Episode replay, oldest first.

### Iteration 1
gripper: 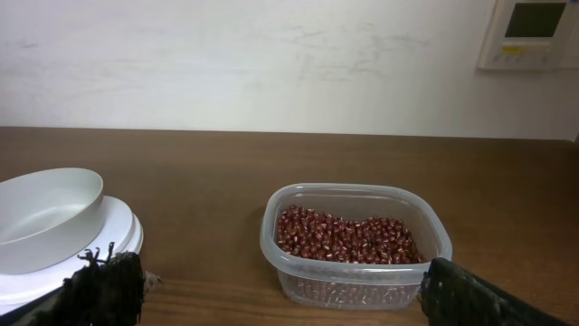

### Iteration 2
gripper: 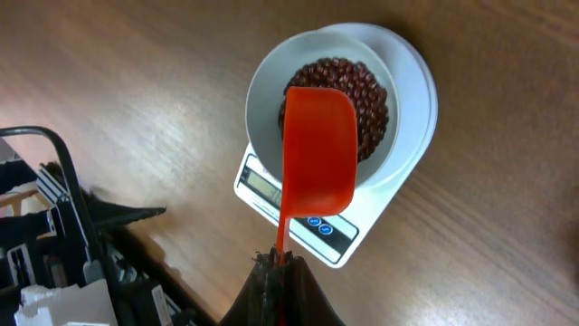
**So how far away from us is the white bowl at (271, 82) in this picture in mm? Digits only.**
243

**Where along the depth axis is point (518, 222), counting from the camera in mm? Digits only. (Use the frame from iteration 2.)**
241

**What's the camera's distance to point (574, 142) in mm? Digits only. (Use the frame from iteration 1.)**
596

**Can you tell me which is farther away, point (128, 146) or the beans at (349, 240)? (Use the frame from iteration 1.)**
point (128, 146)

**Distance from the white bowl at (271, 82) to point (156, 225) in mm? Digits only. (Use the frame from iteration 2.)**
330

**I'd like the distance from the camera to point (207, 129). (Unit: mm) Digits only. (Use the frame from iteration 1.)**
640

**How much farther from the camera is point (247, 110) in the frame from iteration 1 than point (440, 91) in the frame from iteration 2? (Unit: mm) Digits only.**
365

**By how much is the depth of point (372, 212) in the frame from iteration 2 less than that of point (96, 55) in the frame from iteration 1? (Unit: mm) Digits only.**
302

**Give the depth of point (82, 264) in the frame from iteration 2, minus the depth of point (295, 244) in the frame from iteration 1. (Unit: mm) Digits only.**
-83

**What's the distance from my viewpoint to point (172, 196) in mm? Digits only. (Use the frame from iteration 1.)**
425

